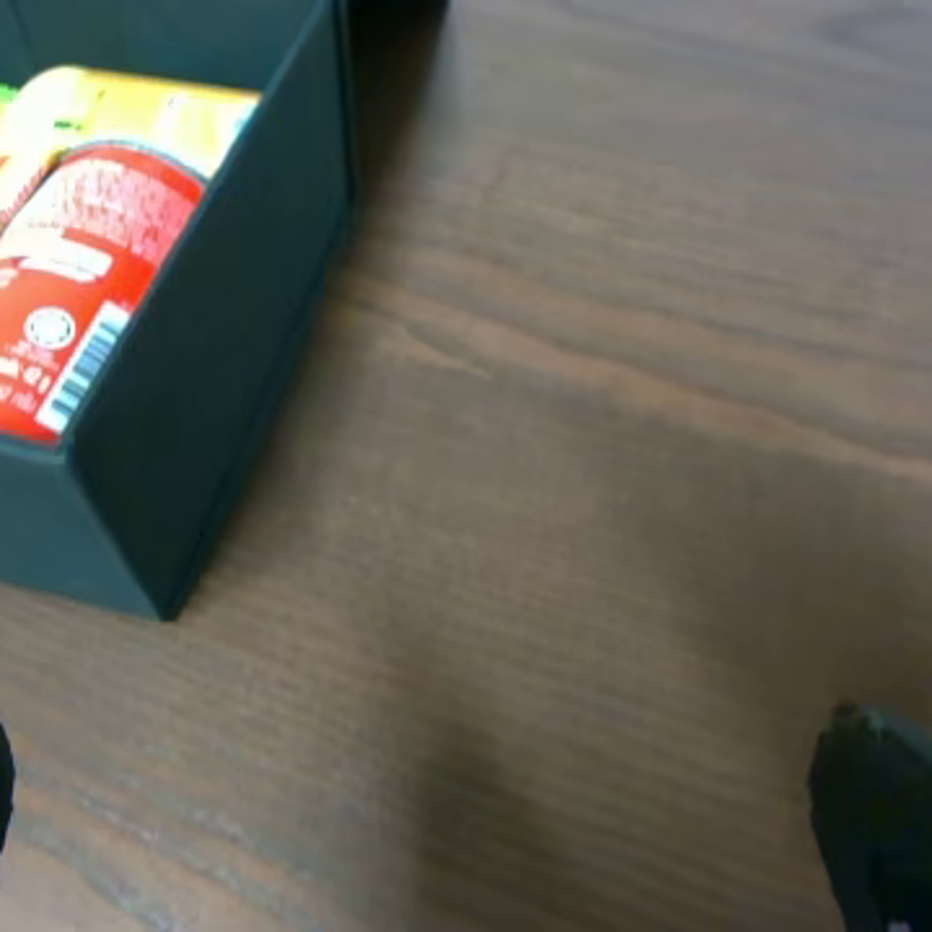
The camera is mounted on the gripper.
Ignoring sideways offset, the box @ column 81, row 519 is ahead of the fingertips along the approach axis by 8.6 cm.
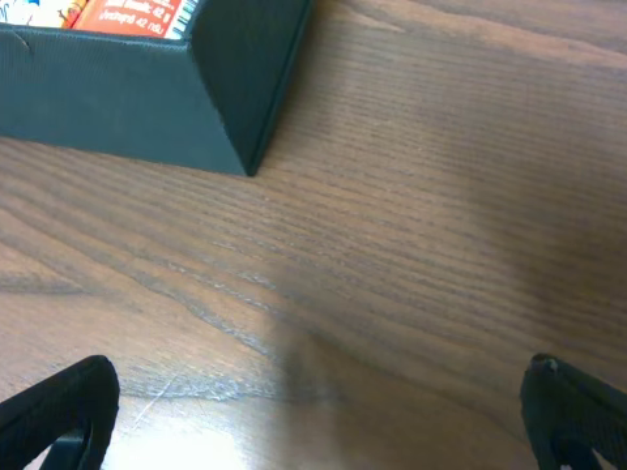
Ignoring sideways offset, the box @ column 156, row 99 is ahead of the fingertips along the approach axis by 8.7 cm.
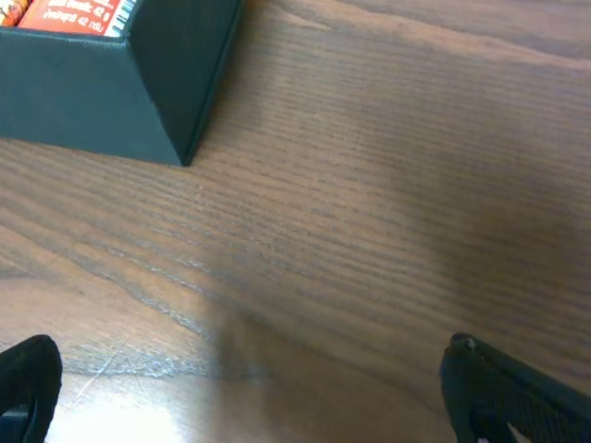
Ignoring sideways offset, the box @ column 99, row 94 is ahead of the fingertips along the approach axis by 8.7 cm.
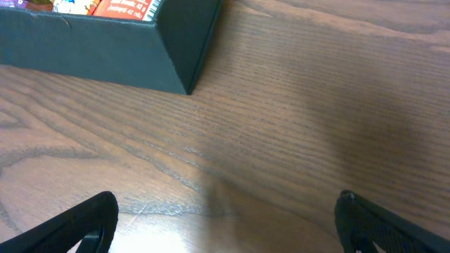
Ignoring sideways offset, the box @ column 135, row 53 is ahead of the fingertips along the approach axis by 8.7 cm.
